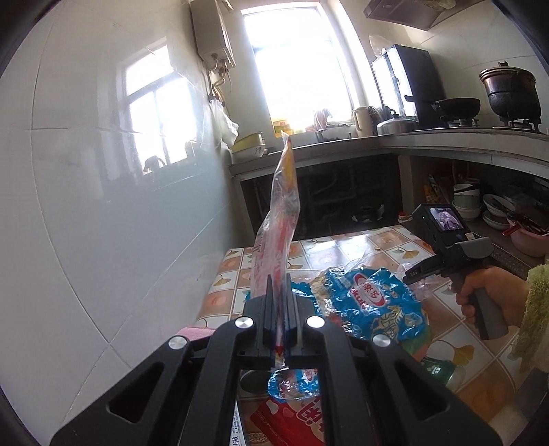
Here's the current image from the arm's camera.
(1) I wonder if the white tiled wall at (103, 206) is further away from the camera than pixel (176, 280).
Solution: No.
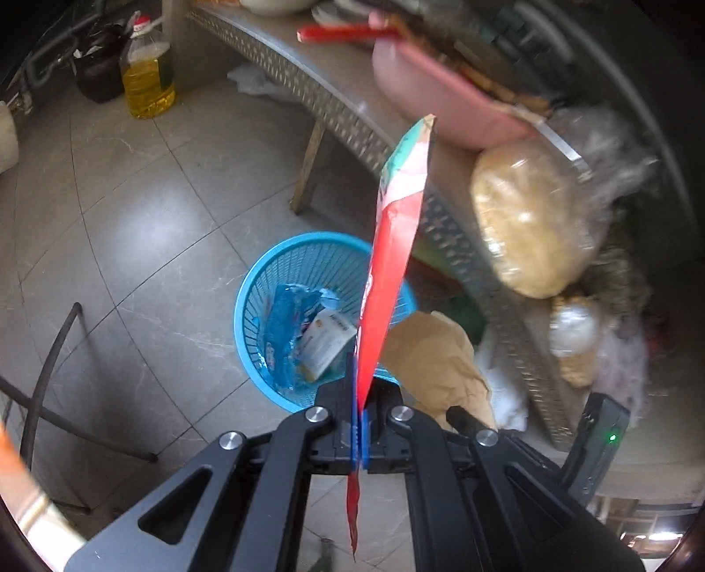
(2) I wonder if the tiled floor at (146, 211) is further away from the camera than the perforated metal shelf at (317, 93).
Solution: Yes.
